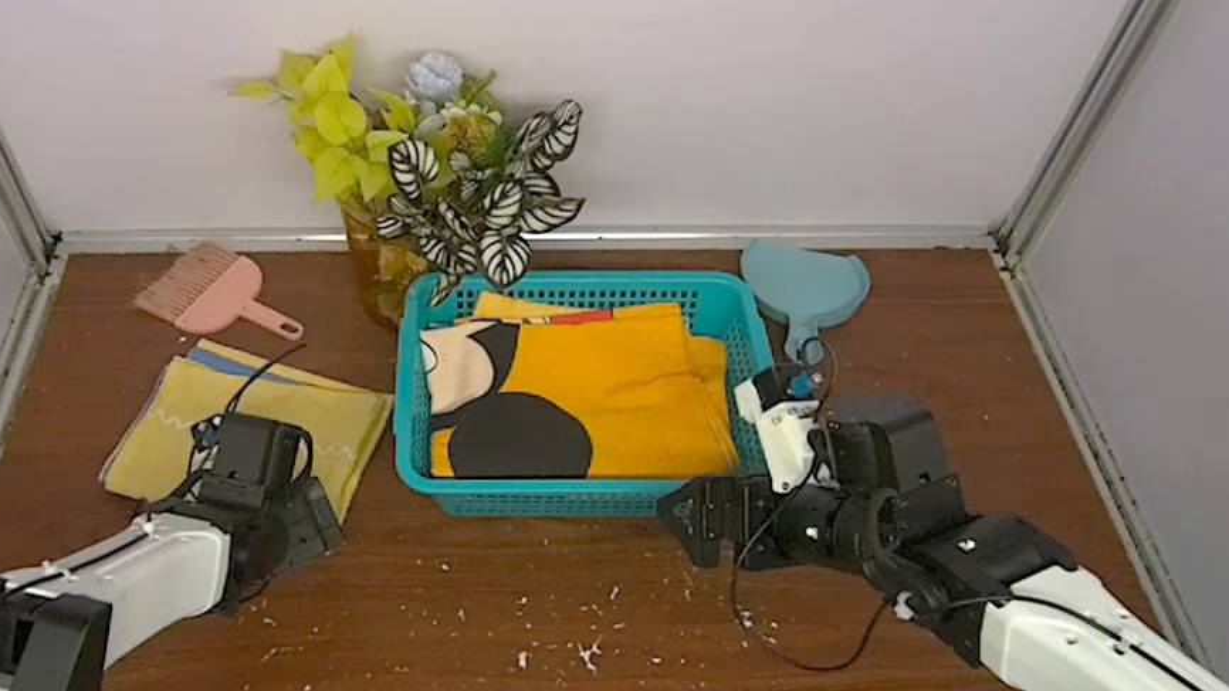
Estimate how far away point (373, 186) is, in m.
0.908
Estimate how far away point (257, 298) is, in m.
1.181
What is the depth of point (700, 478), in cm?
74.5
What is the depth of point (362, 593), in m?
0.953
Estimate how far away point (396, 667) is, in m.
0.902
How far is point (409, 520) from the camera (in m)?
0.994
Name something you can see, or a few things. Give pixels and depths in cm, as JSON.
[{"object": "artificial potted plant", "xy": [449, 178], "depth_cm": 92.8}]
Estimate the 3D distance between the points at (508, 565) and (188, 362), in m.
0.412
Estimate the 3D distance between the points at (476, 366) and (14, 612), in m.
0.564
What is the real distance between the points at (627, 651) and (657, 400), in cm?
24.2
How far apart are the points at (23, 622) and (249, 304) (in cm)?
68.7
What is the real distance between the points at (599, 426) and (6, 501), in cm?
59.2
